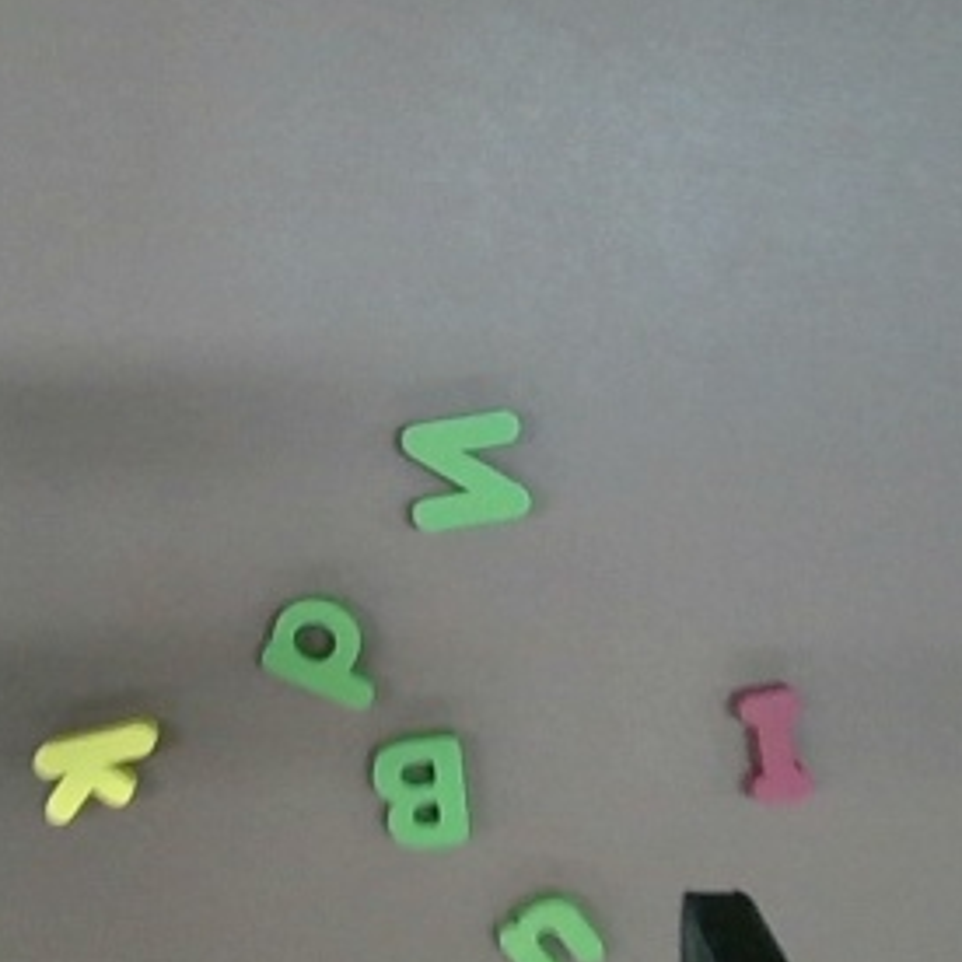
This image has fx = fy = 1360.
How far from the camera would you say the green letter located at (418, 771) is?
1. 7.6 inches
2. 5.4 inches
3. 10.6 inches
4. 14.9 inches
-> 4. 14.9 inches
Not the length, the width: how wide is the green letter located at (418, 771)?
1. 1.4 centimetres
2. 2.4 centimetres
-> 2. 2.4 centimetres
